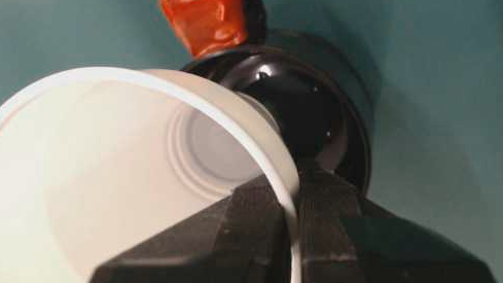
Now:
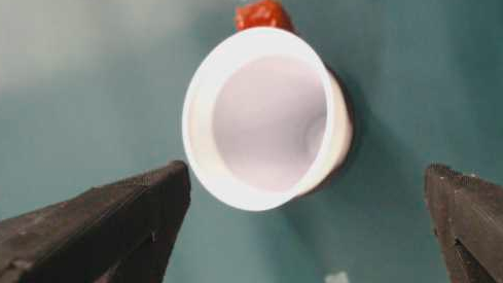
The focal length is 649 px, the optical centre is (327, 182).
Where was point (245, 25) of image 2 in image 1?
[174, 9]
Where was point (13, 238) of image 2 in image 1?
on the gripper
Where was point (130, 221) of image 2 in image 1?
on the gripper
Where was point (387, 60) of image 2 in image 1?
out of view
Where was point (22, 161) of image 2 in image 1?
out of view
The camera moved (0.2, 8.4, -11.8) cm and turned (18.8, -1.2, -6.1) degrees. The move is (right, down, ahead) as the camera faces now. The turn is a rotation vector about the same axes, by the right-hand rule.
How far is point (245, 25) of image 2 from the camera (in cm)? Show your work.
Match in image 1: (174, 9)
Lens distortion: small
With the camera's turn undone = (174, 9) rotated by (-18.8, 1.2, 6.1) degrees = (201, 212)
Disparity in y = 212 - 25 = 187 px
Pixels from centre = 212 - 182 = 30 px
Depth = (focal length * move down - pixels from centre * move ahead) / disparity = (649 * 8.4 - 30 * (-11.8)) / 187 = (5451.6 - (-354)) / 187 = 5805.6 / 187 = 31.0 cm
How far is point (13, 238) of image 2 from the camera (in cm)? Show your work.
Match in image 1: it moves with the camera, so can't triangulate
Depth by eye ≈ 7.5 cm
